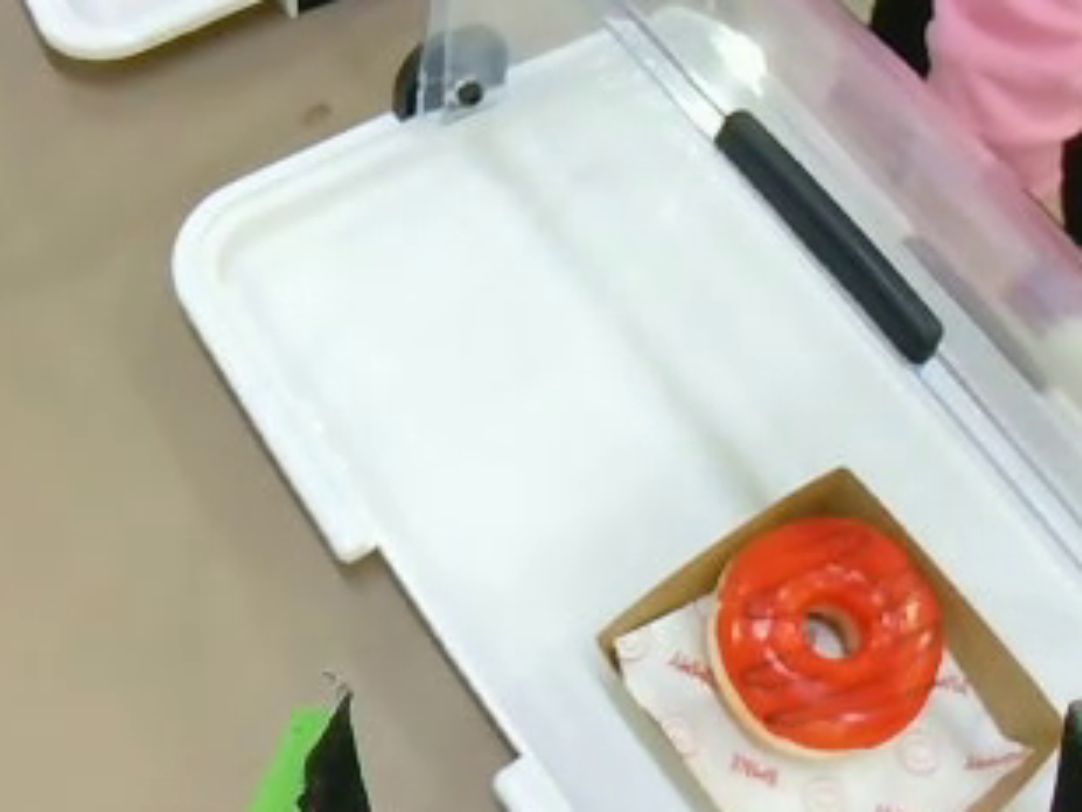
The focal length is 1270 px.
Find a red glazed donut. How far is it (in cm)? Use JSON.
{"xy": [842, 575], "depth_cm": 47.9}
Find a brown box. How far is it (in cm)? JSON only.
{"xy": [1006, 687], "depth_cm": 48.4}
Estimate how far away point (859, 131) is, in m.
0.391
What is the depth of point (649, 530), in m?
0.512
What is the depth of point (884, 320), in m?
0.346
